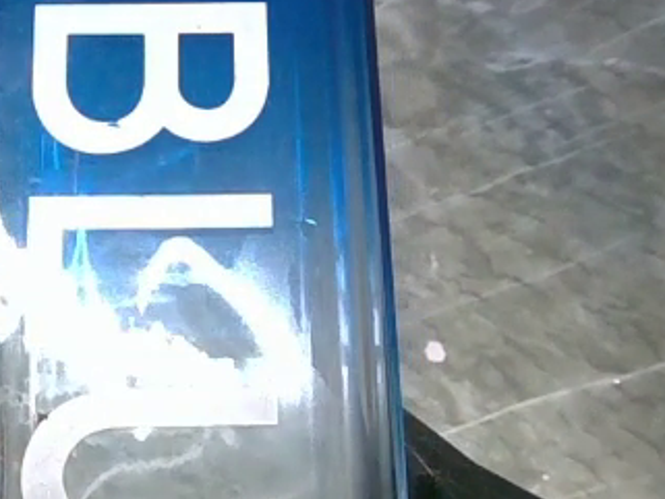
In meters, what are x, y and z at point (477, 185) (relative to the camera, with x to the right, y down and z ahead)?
(0.047, -0.021, 0.313)

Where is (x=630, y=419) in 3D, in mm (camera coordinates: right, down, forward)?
(97, 56, 308)

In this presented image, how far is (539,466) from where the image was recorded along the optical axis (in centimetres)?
31.1

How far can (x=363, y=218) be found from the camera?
0.359 feet

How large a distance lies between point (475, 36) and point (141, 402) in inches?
9.45

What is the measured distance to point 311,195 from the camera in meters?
0.109

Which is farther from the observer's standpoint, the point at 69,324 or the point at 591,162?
the point at 591,162

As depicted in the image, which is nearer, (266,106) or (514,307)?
(266,106)

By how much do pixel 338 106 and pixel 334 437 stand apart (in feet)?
0.131

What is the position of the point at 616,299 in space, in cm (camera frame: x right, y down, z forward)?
(9.1, 1.7, 30.8)

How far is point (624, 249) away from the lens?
0.308 meters

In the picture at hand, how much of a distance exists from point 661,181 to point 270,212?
22.9 centimetres

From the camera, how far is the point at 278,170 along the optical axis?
0.357 ft

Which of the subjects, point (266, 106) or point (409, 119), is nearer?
point (266, 106)

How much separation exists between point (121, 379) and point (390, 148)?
0.225 m

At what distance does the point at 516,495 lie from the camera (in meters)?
0.097

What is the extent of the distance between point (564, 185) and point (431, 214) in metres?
0.043

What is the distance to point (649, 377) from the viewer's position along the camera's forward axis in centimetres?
30.7

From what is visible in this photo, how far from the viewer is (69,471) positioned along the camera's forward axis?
9.7 cm

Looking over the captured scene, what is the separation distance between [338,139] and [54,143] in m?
0.034

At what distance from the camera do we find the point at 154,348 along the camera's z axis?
10.2 cm
